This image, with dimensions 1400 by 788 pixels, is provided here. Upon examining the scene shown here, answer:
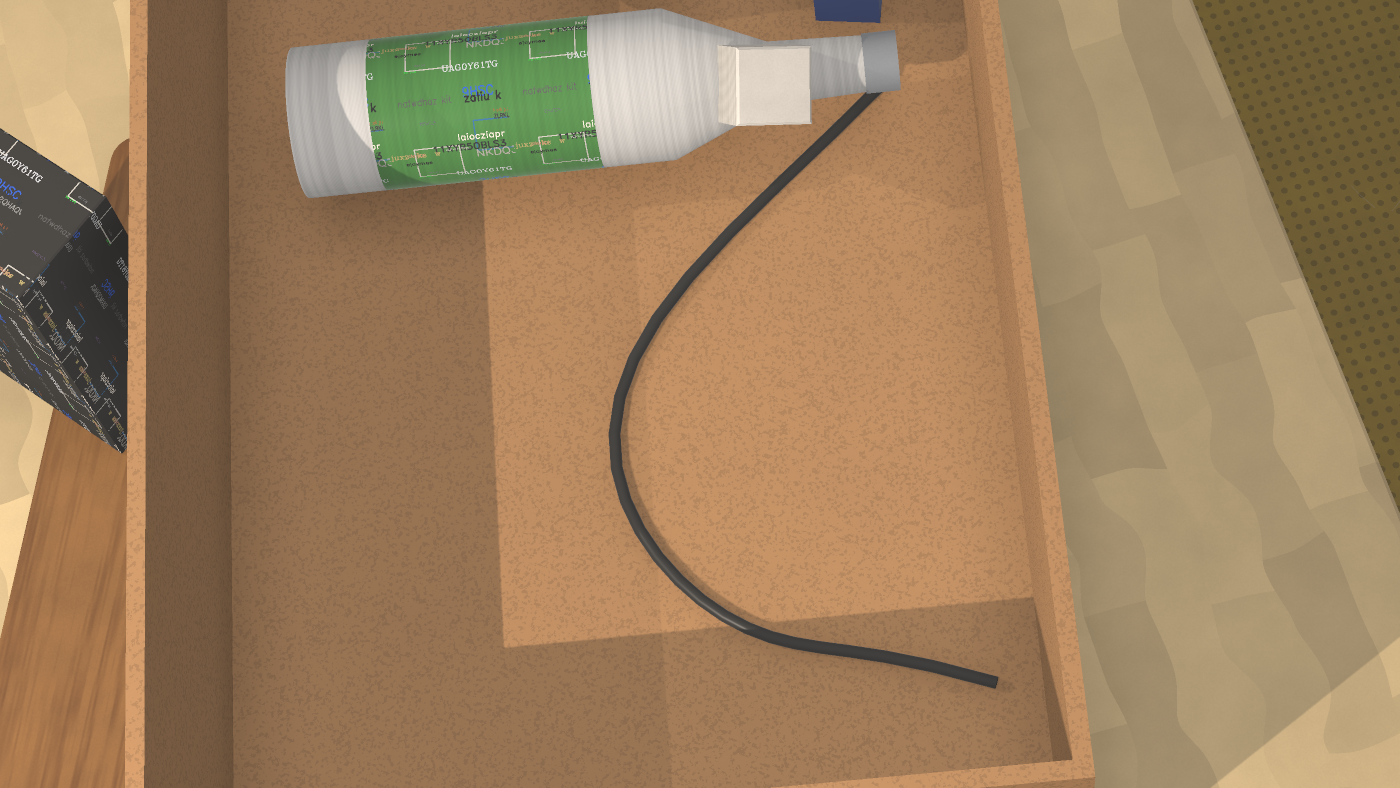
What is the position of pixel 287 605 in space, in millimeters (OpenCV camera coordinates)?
(-199, 102, 1511)

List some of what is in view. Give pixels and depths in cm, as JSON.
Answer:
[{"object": "cube", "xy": [764, 84], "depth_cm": 150.8}]

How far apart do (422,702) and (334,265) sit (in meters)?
0.239

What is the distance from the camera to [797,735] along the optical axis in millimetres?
1461

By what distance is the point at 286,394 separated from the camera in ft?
5.107

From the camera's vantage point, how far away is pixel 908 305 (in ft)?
5.071

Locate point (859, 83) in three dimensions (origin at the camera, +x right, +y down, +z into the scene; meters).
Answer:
(0.079, -0.154, 1.550)

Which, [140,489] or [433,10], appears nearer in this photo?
[140,489]

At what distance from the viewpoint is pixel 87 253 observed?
55.97 inches

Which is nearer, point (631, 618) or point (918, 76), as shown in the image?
point (631, 618)

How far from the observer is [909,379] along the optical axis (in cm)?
153.0

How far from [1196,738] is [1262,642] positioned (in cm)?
5.7

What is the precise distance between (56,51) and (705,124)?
0.364 m

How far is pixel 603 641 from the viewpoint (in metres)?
1.489

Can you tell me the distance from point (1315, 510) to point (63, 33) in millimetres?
698

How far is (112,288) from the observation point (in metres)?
1.458

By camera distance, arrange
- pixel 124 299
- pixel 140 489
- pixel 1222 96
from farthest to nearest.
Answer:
pixel 1222 96 → pixel 124 299 → pixel 140 489

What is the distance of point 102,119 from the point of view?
1.636m
